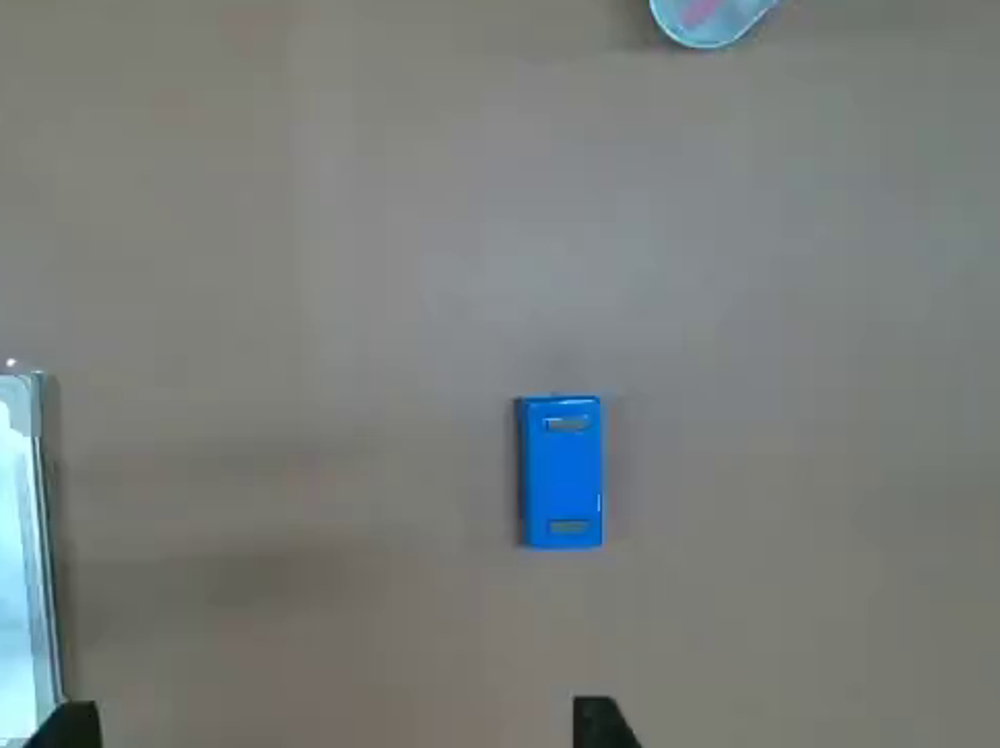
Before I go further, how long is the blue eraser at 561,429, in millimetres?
around 108 mm
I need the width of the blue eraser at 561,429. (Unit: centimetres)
I'd estimate 5.7 cm.
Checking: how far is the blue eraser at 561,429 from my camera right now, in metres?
Approximately 0.554 m.
